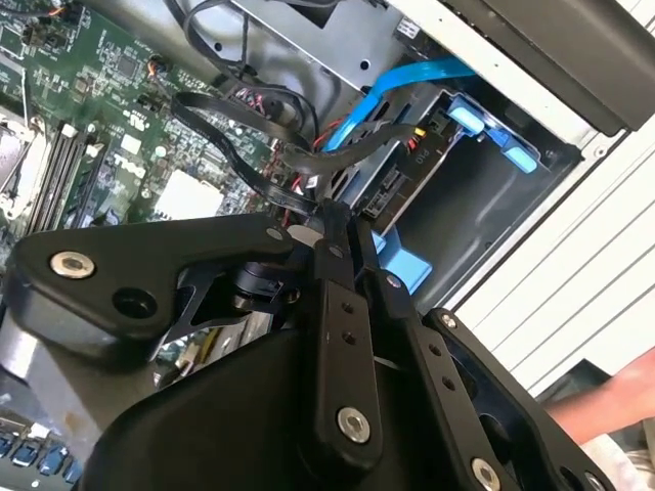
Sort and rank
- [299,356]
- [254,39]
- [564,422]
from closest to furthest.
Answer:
[299,356]
[254,39]
[564,422]

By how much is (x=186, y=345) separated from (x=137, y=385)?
36.8cm

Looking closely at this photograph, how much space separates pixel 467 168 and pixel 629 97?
0.370 feet

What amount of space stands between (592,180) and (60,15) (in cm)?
43.7

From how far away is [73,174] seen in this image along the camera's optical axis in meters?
0.31

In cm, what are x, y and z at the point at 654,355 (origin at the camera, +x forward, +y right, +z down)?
(58.4, 47.8, 16.3)

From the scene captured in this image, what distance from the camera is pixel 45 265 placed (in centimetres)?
6.7

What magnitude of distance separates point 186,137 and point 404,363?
0.931 feet

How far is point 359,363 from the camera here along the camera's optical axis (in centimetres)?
8.0

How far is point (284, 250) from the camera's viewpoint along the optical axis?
0.371 feet

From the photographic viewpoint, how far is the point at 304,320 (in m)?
0.10

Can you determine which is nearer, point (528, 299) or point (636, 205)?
point (636, 205)

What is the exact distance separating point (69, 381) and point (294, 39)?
0.20 m

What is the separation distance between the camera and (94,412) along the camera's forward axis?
6.2 centimetres

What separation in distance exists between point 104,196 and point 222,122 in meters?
0.12

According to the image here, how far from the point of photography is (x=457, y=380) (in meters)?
0.09

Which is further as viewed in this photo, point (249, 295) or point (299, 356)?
point (249, 295)

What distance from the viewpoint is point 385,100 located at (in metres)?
0.23

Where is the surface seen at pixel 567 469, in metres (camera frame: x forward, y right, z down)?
(0.081, 0.048, 0.045)

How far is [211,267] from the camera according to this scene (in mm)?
94

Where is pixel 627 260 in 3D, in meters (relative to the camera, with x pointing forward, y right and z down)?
(0.388, 0.292, 0.016)

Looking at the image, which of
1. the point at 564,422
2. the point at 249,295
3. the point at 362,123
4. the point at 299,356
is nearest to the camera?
the point at 299,356

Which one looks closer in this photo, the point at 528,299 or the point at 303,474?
the point at 303,474
